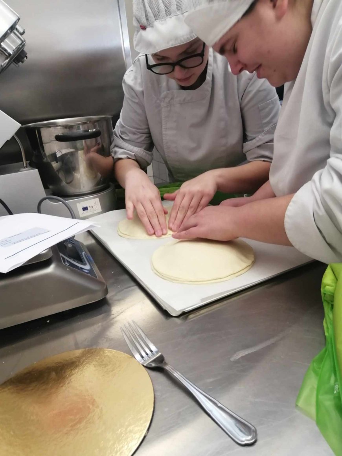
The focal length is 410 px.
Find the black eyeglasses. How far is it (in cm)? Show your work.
Pixel: (180, 63)
Edge pixels: (148, 69), (204, 57)
Size in pixels = sqrt((204 - 148)^2 + (69 - 57)^2) = 57 px
Real size: about 13.3 cm
Depth = focal length * real size / size in pixels = 410 * 13.3 / 57 = 95.7 cm
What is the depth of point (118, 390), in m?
0.56
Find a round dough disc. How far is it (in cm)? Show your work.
Pixel: (202, 261)
Edge pixels: (152, 263), (253, 258)
Size in pixels = sqrt((253 - 152)^2 + (263 - 258)^2) = 101 px
Real size: about 19.8 cm
Depth = focal length * real size / size in pixels = 410 * 19.8 / 101 = 80.4 cm
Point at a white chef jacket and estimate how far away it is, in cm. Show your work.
Pixel: (195, 120)
Edge pixels: (117, 123), (277, 117)
Size in pixels = sqrt((277 - 117)^2 + (123 - 117)^2) = 160 px
Real size: about 44.5 cm
Depth = focal length * real size / size in pixels = 410 * 44.5 / 160 = 114.0 cm
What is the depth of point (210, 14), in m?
0.66
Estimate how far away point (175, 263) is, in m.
0.80
